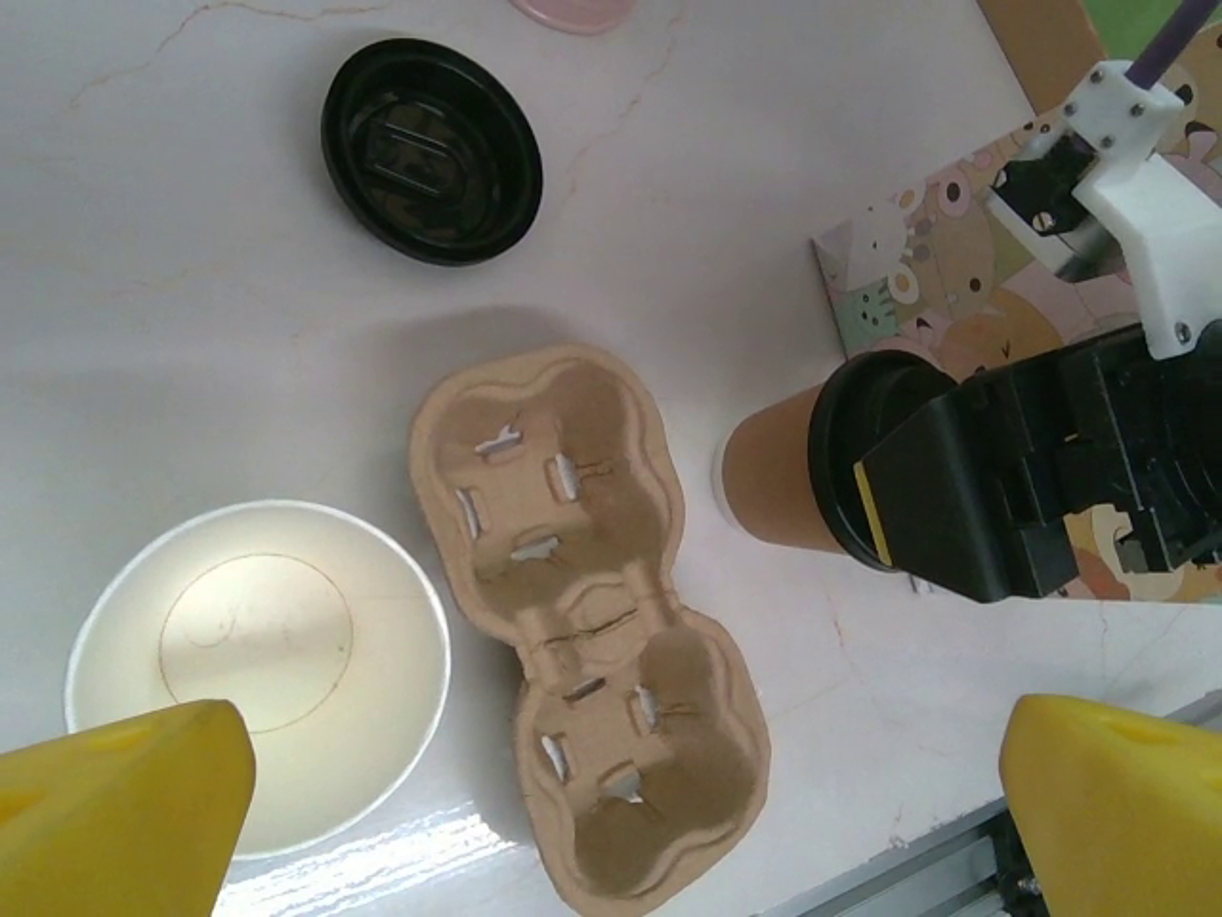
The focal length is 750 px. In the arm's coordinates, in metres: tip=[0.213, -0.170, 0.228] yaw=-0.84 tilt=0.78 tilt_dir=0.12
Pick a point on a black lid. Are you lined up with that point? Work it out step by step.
Black lid: at (430, 151)
Spot straight below the gripper: (346, 640)
Error right in the picture ≈ 0.023 m
Error up in the picture ≈ 0.195 m
Picture right, in the arm's axes = (cos(yaw), sin(yaw)) = (cos(-0.84), sin(-0.84)) = (0.667, -0.745)
Picture up, in the arm's axes = (-sin(yaw), cos(yaw)) = (0.745, 0.667)
Move = error right × picture right + error up × picture up = 0.023 × (0.667, -0.745) + 0.195 × (0.745, 0.667) = (0.161, 0.113) m
Goal = tip + move = (0.213, -0.170) + (0.161, 0.113) = (0.374, -0.057) m
Length of the move = √(0.161² + 0.113²) = 0.197 m
Lined up (within 0.02 m)? 0.197 ≥ 0.02, so no
